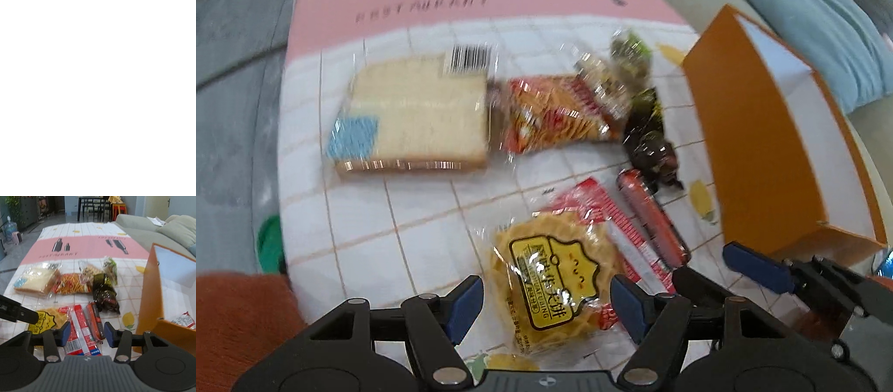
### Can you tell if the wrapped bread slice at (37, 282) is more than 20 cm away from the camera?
Yes

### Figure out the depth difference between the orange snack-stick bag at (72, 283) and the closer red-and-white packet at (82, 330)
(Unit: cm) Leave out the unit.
6.2

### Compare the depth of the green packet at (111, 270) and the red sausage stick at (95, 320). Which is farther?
green packet

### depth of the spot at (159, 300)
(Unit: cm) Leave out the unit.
15.2

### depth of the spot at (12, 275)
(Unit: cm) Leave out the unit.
98.7

